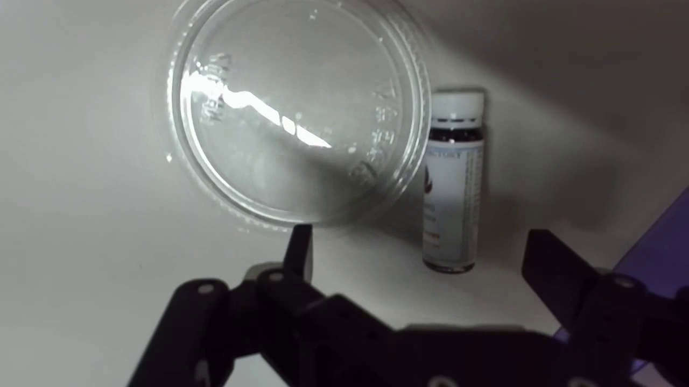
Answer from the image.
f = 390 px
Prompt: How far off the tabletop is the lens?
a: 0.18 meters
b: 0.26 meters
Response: a

